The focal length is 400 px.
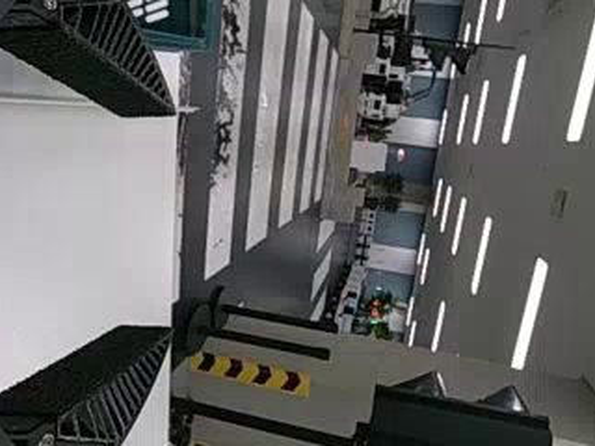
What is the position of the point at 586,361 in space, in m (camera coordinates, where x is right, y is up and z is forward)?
(2.106, -1.012, 2.811)

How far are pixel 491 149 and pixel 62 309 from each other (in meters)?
7.292

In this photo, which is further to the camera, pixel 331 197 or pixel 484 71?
pixel 484 71

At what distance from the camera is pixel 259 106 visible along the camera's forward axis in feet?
10.345

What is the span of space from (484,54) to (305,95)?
598.4cm

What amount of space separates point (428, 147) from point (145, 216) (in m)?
13.264

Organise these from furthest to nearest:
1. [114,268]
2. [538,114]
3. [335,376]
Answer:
[538,114] → [335,376] → [114,268]

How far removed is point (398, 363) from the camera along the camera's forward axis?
9.440 ft

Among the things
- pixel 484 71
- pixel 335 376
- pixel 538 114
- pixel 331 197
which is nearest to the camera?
pixel 335 376

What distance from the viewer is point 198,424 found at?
107.15 inches

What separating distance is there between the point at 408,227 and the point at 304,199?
29.200ft

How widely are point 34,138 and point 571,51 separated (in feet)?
16.529

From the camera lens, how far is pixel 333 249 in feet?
30.530

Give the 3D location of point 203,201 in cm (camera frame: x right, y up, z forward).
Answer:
(-57.1, 13.1, 250.3)

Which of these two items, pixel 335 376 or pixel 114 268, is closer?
pixel 114 268

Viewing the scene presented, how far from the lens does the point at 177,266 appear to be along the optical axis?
2.308 metres

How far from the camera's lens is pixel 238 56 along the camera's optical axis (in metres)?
2.630

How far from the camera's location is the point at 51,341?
472 millimetres

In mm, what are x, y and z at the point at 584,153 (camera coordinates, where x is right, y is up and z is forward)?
(2502, 608, 3358)

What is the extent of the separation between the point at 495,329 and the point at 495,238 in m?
1.347

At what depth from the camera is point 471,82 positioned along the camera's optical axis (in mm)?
9423

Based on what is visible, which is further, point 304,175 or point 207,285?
point 304,175

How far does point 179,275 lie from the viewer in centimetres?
234.2
